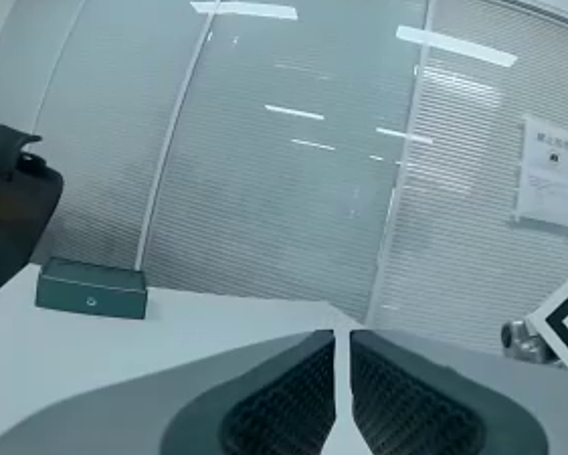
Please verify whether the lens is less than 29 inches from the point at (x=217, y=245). no
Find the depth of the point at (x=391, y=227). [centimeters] It's roughly 118.4 centimeters from the lens.
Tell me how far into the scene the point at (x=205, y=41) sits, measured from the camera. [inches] The camera is 53.2 inches from the point at (x=205, y=41).
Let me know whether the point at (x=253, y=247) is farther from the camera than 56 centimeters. yes
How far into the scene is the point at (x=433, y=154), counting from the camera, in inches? Looks like 44.8 inches.
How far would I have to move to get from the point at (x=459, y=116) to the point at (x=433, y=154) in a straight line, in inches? Best guess: 8.5 inches.
